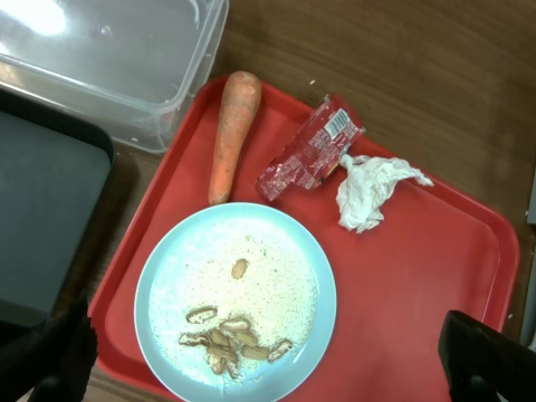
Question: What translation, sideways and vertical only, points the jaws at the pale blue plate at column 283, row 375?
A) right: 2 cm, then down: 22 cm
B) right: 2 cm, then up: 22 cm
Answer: A)

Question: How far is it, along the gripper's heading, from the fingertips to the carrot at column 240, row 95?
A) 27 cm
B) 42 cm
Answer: A)

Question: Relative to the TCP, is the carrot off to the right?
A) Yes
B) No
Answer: B)

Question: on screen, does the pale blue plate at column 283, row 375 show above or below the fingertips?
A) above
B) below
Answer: B)

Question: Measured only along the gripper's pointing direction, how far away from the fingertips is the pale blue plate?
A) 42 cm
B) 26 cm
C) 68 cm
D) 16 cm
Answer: D)

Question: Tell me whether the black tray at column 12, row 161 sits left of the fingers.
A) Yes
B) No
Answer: A)

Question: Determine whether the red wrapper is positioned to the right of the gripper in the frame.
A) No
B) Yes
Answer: B)

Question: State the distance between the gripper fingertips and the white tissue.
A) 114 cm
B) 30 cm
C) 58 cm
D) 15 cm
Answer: B)

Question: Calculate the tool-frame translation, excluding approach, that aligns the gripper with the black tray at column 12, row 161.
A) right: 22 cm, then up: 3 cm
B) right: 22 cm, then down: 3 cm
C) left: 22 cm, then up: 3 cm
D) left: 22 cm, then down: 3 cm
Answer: D)

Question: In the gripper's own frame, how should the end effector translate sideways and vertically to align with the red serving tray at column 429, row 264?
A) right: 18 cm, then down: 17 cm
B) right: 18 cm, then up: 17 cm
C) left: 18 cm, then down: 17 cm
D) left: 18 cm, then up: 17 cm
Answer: A)

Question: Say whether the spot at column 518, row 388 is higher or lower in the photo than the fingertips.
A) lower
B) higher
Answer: A)

